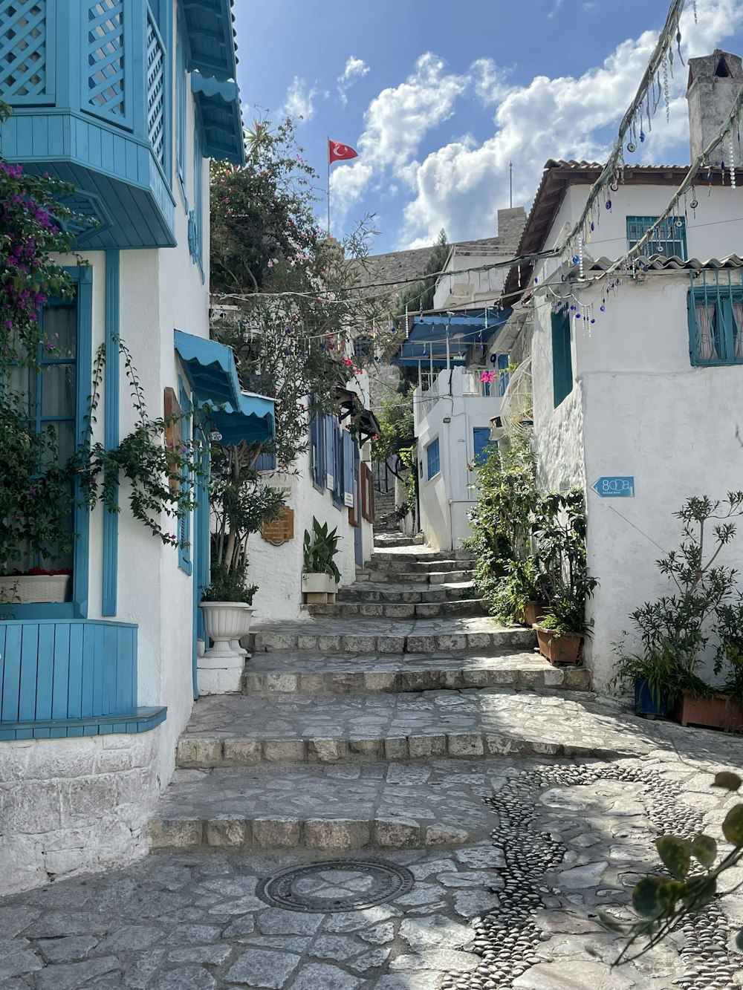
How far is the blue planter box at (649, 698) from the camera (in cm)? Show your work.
Edges: (645, 680), (645, 717)
Real span ~ 32.1 cm
Apparent span = 717 - 680 = 37 px
Focal length ~ 910 px
Depth = focal length * real span / apparent span = 910 * 32.1 / 37 = 789.5 cm
